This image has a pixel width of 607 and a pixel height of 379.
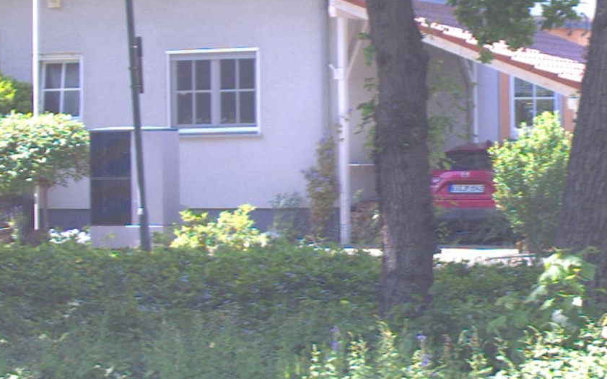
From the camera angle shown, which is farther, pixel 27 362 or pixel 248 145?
pixel 248 145

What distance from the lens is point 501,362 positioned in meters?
11.7

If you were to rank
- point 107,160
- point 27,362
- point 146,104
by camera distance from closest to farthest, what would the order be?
point 27,362
point 107,160
point 146,104

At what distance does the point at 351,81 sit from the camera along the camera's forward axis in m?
34.8

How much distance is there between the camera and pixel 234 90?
35656 mm

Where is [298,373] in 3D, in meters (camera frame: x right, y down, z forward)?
(-0.03, 0.93, 12.60)

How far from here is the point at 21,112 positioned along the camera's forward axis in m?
36.2

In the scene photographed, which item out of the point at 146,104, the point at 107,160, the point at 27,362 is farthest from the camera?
the point at 146,104

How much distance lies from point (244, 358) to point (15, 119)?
2263 cm

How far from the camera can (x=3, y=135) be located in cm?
3373

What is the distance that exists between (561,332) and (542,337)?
112 millimetres

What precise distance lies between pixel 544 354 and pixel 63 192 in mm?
24191

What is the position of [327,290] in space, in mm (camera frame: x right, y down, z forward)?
(187, 781, 19143)

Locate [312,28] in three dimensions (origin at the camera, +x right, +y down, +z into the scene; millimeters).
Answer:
(132, -2270, 35078)

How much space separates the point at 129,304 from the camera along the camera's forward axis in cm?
1841

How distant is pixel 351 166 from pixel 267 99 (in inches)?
67.8

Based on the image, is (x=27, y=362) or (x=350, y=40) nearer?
(x=27, y=362)

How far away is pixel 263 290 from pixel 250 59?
54.5 feet

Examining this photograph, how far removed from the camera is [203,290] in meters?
20.4

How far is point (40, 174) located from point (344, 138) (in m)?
4.38

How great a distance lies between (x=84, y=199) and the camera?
36.7 meters

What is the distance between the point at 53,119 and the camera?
3364 centimetres

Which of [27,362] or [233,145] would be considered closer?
[27,362]
